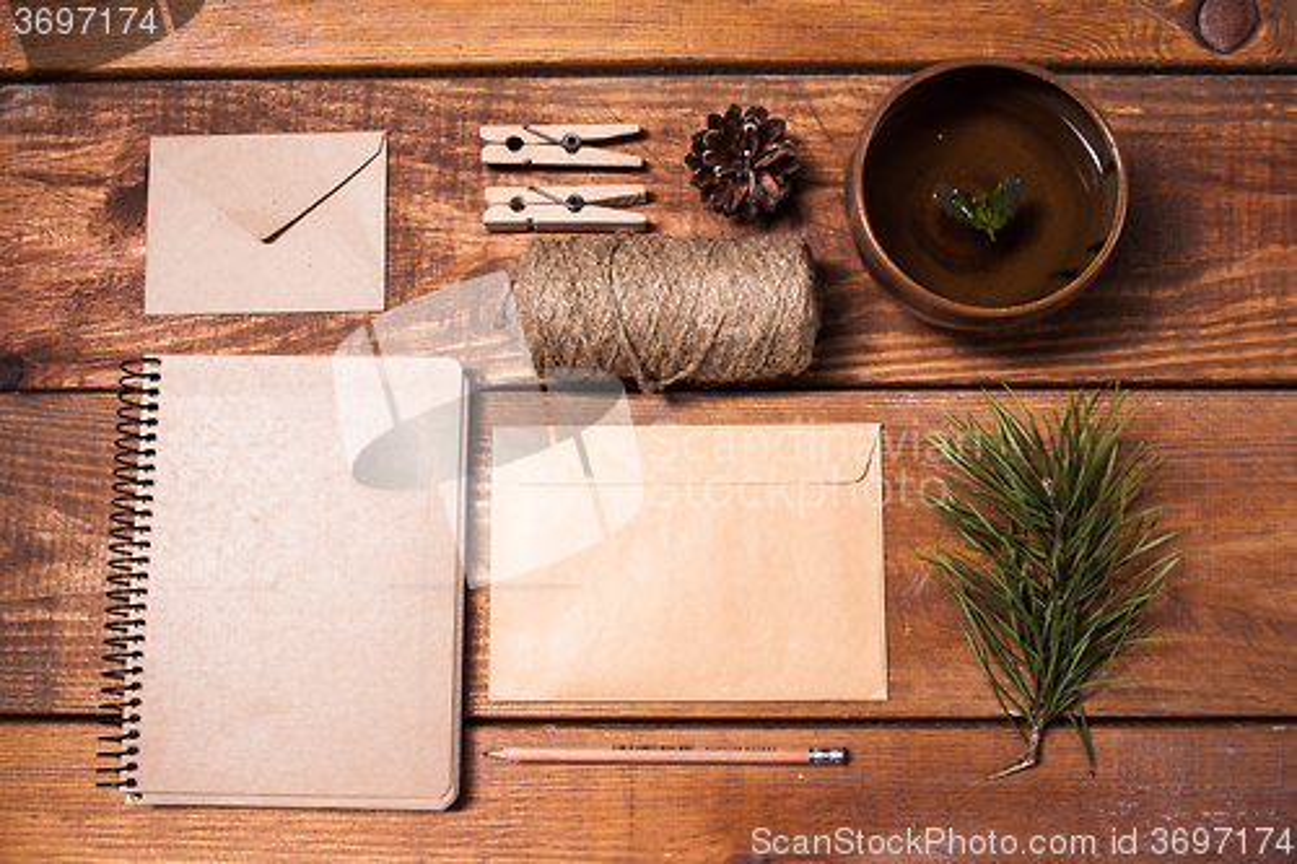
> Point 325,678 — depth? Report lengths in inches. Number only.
16.6
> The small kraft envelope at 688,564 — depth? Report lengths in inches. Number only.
16.6
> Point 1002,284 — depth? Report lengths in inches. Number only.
16.1
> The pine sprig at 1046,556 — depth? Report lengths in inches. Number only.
16.1
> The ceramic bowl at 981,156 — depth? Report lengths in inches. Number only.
16.4
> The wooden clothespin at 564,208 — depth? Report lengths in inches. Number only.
17.0
